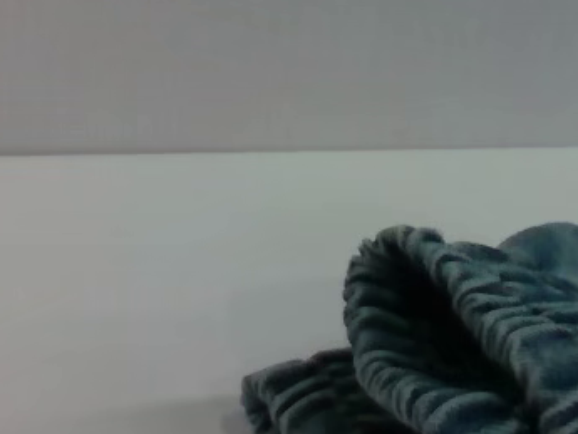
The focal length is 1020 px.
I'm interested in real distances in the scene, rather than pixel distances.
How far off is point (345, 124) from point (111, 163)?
9.3cm

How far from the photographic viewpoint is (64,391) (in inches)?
10.62

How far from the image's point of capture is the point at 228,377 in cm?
28.9

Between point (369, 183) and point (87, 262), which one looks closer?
point (87, 262)

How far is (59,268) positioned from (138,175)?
62 mm

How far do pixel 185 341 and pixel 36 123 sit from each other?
10.3cm

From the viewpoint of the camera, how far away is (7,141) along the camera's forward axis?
1.151ft

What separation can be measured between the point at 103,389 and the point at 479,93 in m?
0.209

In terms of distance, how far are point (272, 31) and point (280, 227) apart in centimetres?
7.0

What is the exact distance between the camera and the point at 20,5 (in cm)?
32.3

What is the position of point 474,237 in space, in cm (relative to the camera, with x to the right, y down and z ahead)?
(6.8, 0.7, 37.4)

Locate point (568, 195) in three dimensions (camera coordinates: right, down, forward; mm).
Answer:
(113, -9, 415)

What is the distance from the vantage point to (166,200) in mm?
354

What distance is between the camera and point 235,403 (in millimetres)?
282

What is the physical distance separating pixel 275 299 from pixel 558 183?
15.8 centimetres

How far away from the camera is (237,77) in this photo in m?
0.367

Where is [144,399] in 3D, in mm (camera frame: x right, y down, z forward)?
(-38, 49, 276)

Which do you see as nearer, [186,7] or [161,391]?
[161,391]

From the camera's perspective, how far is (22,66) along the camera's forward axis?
1.102 feet

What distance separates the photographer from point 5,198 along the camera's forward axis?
0.336 metres

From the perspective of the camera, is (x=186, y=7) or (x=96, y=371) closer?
(x=96, y=371)
